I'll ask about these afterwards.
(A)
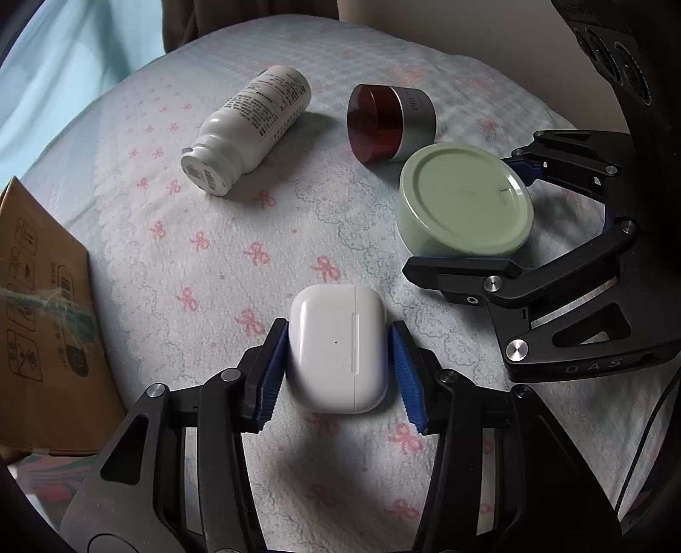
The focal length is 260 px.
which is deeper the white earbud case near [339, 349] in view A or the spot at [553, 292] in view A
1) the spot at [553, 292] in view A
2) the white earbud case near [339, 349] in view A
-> 2)
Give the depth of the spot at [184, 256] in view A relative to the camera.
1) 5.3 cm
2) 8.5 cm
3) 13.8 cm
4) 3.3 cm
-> 3)
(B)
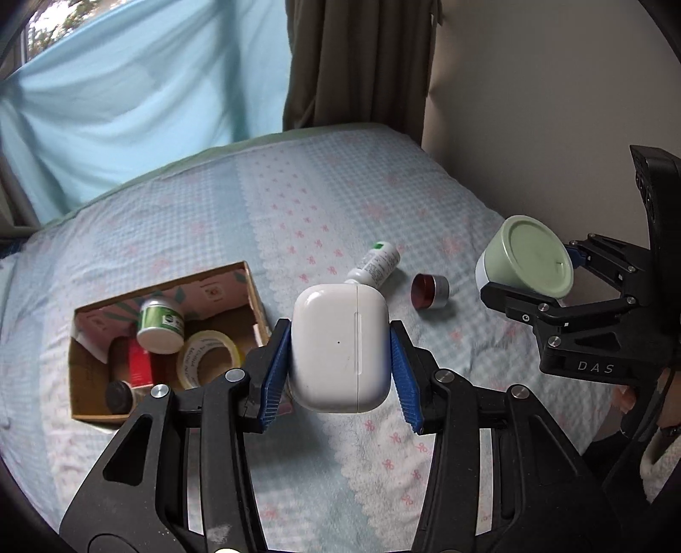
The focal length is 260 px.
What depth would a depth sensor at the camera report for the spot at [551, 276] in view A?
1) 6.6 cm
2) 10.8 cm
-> 1)
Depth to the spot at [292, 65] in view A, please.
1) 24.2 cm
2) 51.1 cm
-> 1)
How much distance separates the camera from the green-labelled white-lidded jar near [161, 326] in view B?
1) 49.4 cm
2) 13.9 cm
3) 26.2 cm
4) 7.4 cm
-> 3)
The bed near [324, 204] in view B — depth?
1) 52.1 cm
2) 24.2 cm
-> 1)
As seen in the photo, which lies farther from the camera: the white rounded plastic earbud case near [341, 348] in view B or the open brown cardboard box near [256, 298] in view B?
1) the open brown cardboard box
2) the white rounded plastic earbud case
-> 1)
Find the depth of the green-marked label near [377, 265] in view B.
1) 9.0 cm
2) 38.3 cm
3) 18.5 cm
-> 2)
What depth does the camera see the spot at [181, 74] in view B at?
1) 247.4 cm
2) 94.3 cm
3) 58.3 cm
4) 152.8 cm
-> 3)
